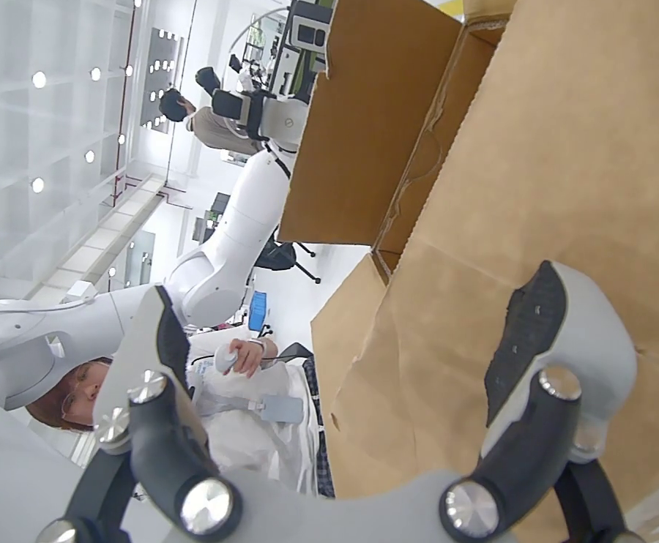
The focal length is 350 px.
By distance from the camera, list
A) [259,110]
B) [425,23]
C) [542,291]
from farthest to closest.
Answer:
[259,110], [425,23], [542,291]

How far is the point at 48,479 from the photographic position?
12.91 inches

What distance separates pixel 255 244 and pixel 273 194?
97 mm

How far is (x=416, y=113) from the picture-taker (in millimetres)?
328

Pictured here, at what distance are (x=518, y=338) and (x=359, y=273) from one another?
0.315 meters

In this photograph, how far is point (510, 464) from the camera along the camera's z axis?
62mm

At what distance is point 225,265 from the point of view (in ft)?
1.919

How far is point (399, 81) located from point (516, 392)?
0.306 m

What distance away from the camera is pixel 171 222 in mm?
6228

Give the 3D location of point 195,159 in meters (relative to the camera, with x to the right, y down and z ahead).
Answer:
(-2.345, -1.926, 6.149)

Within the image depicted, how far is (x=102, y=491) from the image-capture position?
2.80 inches

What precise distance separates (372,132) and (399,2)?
106 millimetres

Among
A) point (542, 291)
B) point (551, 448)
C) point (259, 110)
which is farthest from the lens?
point (259, 110)

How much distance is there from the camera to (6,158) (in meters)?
4.166

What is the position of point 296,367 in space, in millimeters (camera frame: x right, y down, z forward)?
(-106, 295, 1072)

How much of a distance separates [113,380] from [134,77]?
7.441m

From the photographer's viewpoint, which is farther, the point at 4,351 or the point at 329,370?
the point at 4,351

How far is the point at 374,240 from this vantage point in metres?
0.401

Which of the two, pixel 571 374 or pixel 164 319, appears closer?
pixel 571 374

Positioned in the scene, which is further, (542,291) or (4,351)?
(4,351)

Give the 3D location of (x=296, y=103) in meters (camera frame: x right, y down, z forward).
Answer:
(-0.037, -0.171, 0.356)

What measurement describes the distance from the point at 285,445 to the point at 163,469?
0.938 metres

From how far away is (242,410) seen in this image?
939 millimetres
